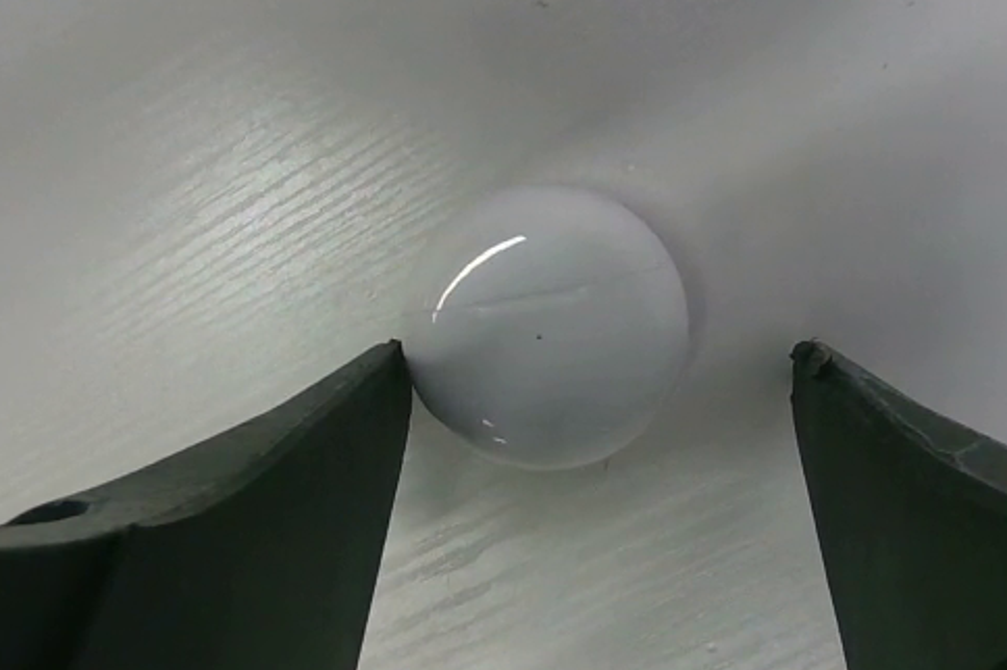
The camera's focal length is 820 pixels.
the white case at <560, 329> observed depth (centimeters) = 14
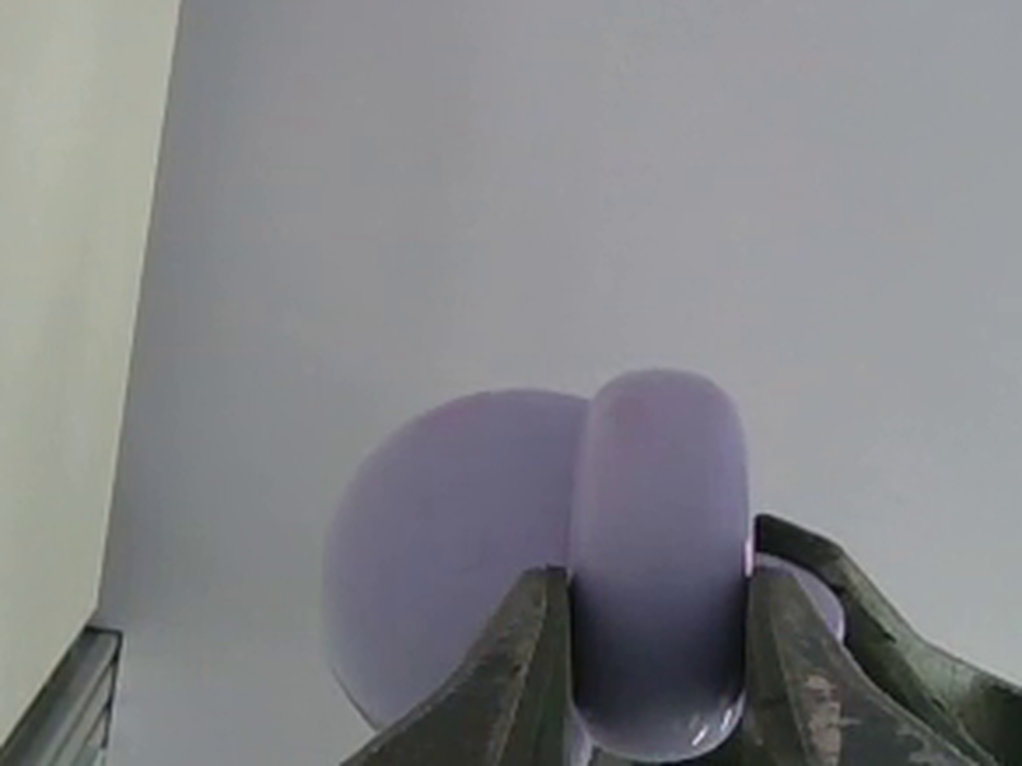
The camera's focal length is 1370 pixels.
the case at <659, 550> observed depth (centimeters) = 14
